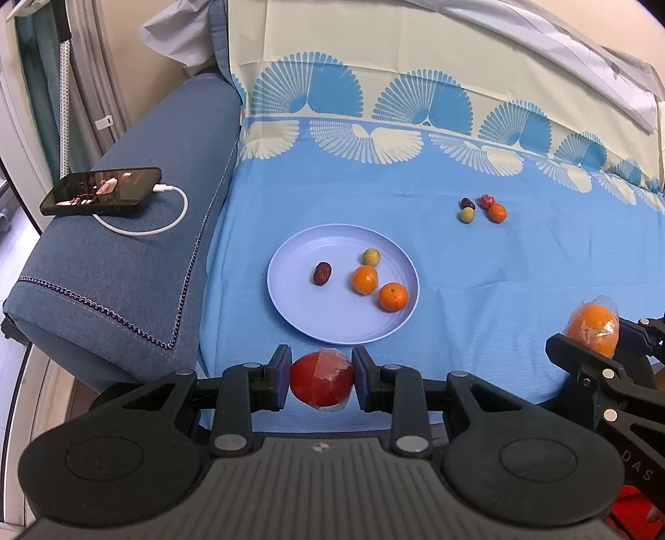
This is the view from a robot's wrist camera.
What is the 3D position of the phone relative to the camera, given as x, y, z in inches with axes x right, y down, z forward?
[-9.3, -3.8, 11.1]
